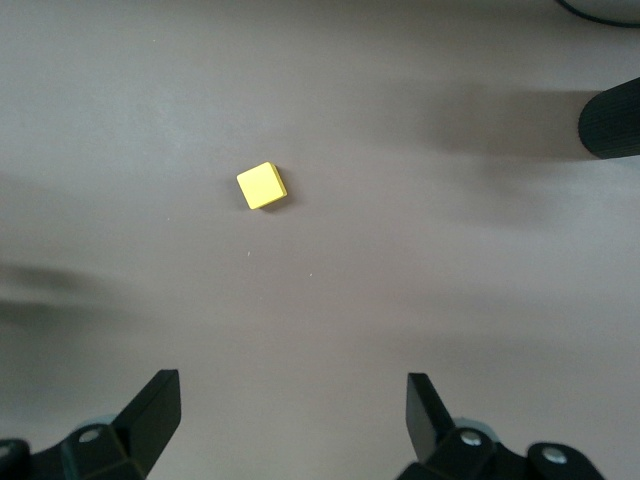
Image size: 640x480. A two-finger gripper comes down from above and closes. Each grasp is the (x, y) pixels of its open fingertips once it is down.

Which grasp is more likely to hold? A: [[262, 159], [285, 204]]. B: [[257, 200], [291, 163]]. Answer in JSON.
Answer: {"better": "A", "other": "finger_hits_object"}

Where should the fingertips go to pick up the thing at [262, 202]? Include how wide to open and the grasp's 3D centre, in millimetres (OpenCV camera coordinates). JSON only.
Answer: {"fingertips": [[242, 196], [287, 175]], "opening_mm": 71, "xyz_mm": [-81, -78, 546]}

